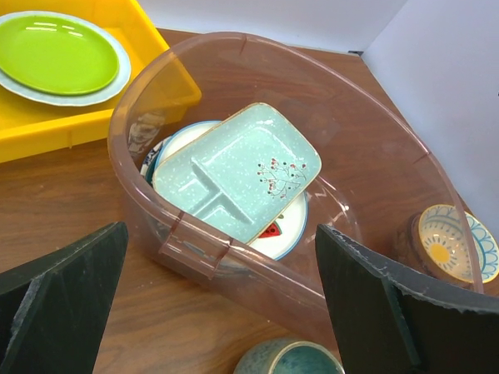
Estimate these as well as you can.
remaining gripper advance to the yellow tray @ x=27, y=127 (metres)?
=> 0.18
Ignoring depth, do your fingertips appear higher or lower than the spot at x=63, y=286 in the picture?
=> higher
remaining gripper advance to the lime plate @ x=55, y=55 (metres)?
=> 0.33
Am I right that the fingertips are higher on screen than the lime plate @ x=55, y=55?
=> no
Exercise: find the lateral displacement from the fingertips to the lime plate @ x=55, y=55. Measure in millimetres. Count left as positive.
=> 234
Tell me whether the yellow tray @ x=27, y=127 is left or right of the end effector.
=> left
